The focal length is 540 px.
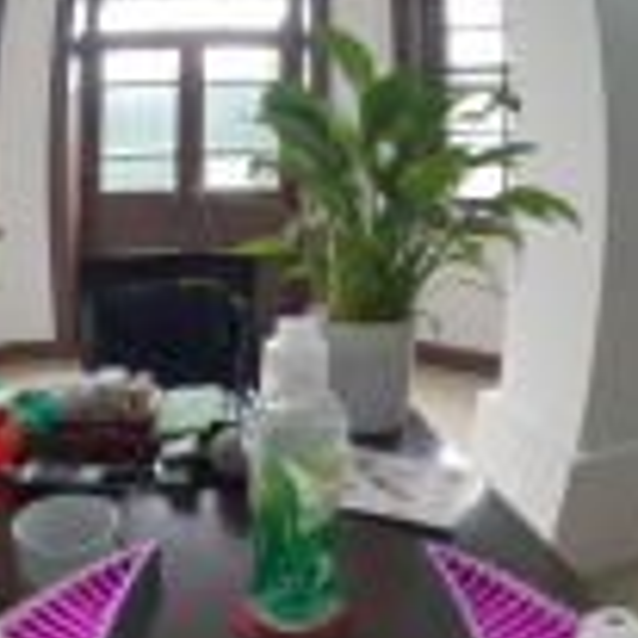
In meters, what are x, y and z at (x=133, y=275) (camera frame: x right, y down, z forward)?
(-0.432, -0.104, 1.211)

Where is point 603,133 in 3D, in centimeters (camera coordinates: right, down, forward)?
(63.5, -41.2, 102.6)

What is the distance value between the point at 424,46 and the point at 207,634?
3.689 metres

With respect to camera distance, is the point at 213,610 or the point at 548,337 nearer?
the point at 213,610

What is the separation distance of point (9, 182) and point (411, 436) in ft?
10.974

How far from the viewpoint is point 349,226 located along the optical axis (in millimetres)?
748

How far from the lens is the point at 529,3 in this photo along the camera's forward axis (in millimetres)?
1187

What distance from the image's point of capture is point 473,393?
3055 millimetres

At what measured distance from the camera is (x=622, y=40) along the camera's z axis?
3.203 feet

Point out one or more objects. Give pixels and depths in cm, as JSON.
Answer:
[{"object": "doorway", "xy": [188, 114], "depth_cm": 348.8}]

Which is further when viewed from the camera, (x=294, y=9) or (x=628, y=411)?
(x=294, y=9)

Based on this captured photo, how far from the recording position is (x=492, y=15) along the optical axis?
3.040m

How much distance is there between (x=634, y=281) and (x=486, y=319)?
2304 mm

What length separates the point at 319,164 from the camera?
2.334 feet

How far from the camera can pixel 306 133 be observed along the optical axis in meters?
0.695

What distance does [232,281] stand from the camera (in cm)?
123.2

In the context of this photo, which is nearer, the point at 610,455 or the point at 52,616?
the point at 52,616

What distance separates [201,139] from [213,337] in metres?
2.763
